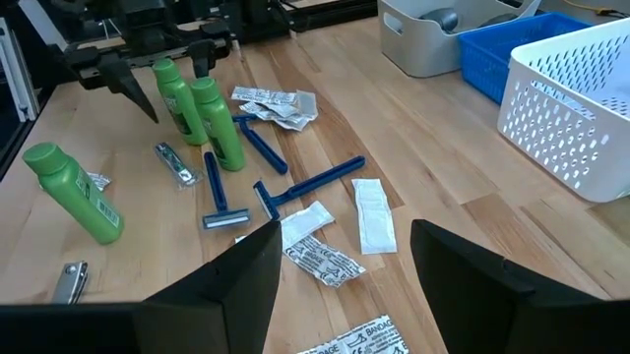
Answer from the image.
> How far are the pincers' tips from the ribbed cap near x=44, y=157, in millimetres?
242 millimetres, roughly.
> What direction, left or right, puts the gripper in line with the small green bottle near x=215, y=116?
For the small green bottle near x=215, y=116, it's left.
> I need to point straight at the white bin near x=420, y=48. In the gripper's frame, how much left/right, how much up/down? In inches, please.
Move the gripper 4.7 inches right and 2.6 inches up.
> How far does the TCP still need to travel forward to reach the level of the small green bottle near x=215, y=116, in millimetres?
Roughly 199 millimetres ahead of the tips.
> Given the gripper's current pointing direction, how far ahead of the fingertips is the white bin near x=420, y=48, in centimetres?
Roughly 35.6 centimetres.
